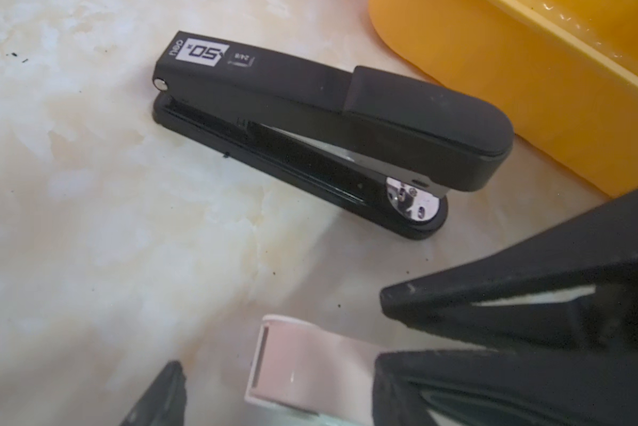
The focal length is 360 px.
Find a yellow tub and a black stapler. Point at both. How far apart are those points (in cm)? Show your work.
Yellow tub: pixel (604, 37), depth ≈ 27.4 cm
Black stapler: pixel (370, 137), depth ≈ 13.9 cm
Offset in the image plane ≈ 23.1 cm
Depth offset = 27.4 - 13.9 = 13.5 cm
Total distance = sqrt(offset in the image plane^2 + depth offset^2) = sqrt(23.1^2 + 13.5^2) = 26.8 cm
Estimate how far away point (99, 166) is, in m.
0.160
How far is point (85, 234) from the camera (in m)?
0.147
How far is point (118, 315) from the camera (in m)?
0.137
